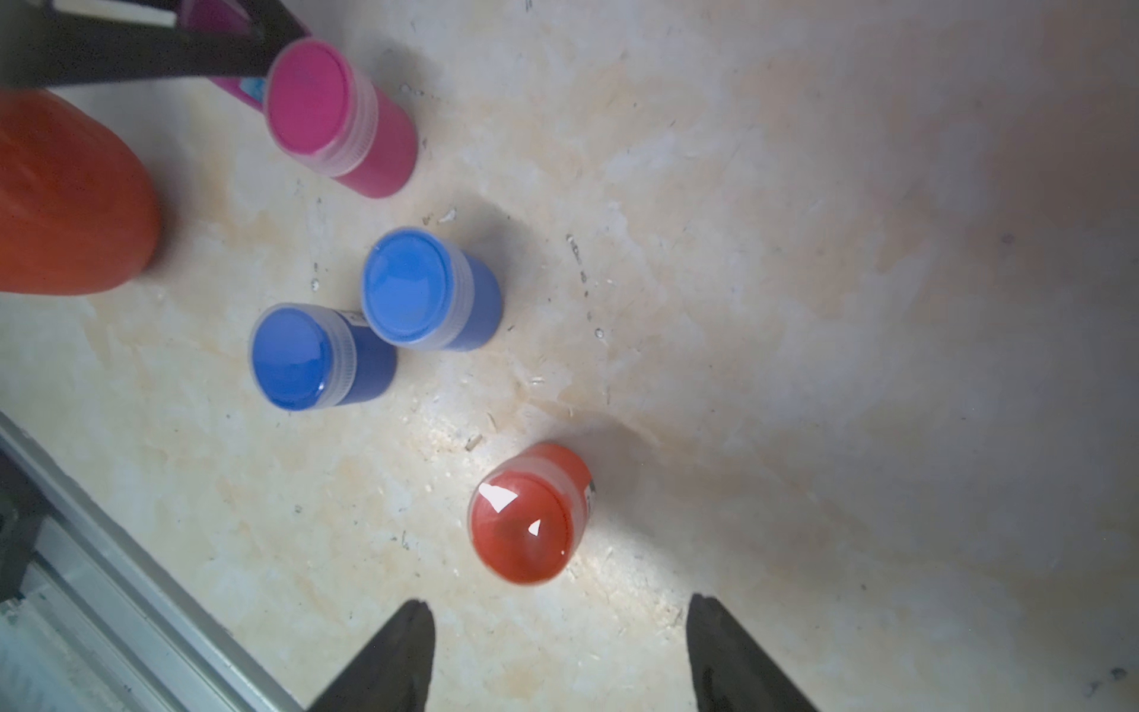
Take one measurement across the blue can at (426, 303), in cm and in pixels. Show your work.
Actual size ≈ 3.1 cm
Edges: (405, 347), (455, 246)
Apparent size = √((455 - 405)² + (347 - 246)²) = 113 px
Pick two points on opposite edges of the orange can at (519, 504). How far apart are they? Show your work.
Actual size ≈ 3.1 cm
Edges: (481, 482), (580, 539)
Apparent size = √((580 - 481)² + (539 - 482)²) = 114 px
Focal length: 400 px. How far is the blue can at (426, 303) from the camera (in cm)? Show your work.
Depth = focal length · actual size / apparent size = 400 · 3.1 / 113 = 11.0 cm
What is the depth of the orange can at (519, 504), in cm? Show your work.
Depth = focal length · actual size / apparent size = 400 · 3.1 / 114 = 10.9 cm
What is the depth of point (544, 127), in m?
0.136
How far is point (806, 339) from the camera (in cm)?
12.0
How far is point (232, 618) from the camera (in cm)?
18.9
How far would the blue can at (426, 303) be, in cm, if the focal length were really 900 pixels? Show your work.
Depth = focal length · actual size / apparent size = 900 · 3.1 / 113 = 24.7 cm
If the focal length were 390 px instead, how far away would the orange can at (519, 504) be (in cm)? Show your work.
Depth = focal length · actual size / apparent size = 390 · 3.1 / 114 = 10.6 cm
